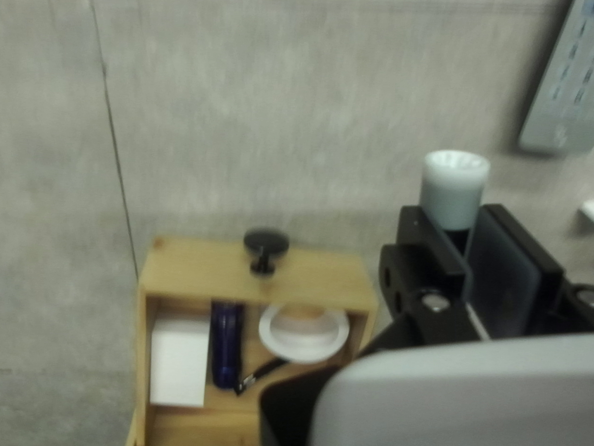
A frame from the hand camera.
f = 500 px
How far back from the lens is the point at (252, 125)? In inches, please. 12.8
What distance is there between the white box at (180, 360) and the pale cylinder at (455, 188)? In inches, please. 11.4
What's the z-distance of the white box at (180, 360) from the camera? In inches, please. 14.8
